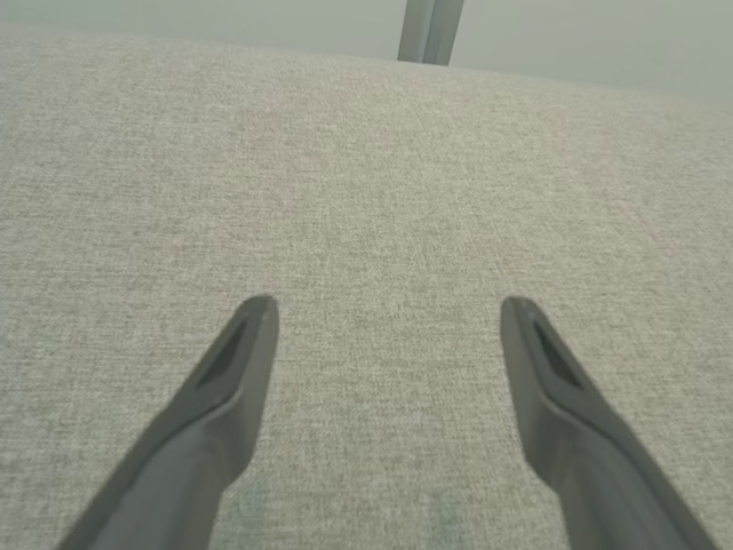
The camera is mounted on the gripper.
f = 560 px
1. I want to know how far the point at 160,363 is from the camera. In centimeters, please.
It's 15.7 cm away.
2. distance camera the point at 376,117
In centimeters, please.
That's 28.3 cm.
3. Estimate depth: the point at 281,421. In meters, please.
0.149 m from the camera.
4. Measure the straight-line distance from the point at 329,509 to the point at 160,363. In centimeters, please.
Roughly 6.3 cm.
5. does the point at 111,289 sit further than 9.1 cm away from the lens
Yes
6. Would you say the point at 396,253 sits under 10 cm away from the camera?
No
